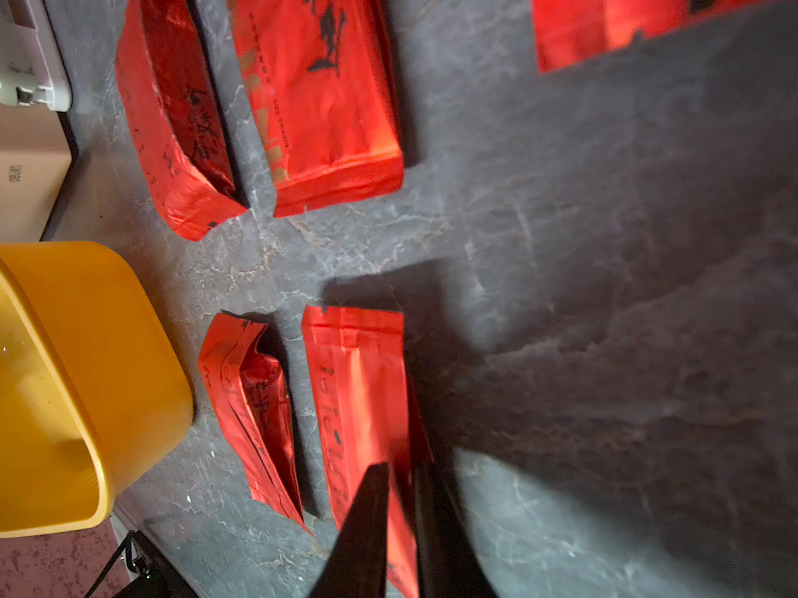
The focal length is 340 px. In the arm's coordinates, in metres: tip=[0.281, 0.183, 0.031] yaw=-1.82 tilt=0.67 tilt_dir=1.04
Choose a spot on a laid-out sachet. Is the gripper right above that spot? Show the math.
Laid-out sachet: at (353, 388)
Going straight down, the gripper lands at: (404, 480)
Error right in the image ~ -0.022 m
Error up in the image ~ 0.019 m
Image right, in the arm's axes = (cos(yaw), sin(yaw)) = (cos(-1.82), sin(-1.82)) = (-0.247, -0.969)
Image up, in the arm's axes = (-sin(yaw), cos(yaw)) = (0.969, -0.247)
Move = error right * image right + error up * image up = -0.022 * (-0.247, -0.969) + 0.019 * (0.969, -0.247) = (0.024, 0.017) m
Goal = tip + move = (0.281, 0.183) + (0.024, 0.017) = (0.305, 0.200) m
Distance to move = sqrt(0.024**2 + 0.017**2) = 0.029 m
Lined up (within 0.02 m)? 0.029 >= 0.02, so no
